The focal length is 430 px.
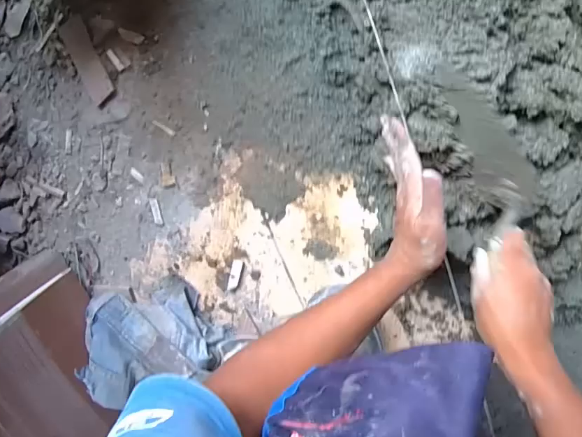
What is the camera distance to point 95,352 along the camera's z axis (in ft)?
1.703

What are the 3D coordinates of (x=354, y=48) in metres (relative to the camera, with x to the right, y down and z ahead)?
(0.064, -0.192, 0.456)

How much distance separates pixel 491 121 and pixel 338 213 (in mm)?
222

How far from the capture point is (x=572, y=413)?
0.278m

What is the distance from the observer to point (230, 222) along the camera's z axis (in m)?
0.558

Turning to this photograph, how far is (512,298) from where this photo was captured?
34.8 centimetres

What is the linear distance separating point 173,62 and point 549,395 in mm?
549

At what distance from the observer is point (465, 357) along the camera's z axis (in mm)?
201

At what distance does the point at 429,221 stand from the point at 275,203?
8.80 inches

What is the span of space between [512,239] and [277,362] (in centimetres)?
25.2

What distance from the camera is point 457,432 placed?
0.176 m

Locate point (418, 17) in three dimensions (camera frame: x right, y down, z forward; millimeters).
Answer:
(122, -214, 402)

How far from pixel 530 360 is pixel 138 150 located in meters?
0.513

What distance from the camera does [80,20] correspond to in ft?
1.592

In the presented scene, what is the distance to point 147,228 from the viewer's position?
1.888ft

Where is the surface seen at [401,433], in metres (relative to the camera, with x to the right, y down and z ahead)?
(0.047, 0.099, 0.176)

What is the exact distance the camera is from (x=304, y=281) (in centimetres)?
56.8

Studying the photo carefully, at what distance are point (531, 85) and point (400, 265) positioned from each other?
0.244 meters
